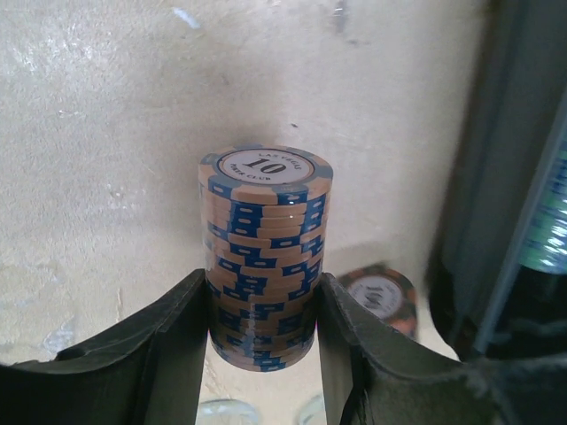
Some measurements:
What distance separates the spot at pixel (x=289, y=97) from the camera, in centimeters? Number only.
15
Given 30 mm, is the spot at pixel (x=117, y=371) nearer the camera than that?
no
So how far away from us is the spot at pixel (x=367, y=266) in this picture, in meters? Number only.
0.20
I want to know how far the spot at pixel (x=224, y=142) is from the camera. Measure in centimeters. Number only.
15
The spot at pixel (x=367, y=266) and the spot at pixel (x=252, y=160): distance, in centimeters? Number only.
11
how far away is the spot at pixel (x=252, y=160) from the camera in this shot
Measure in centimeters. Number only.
12
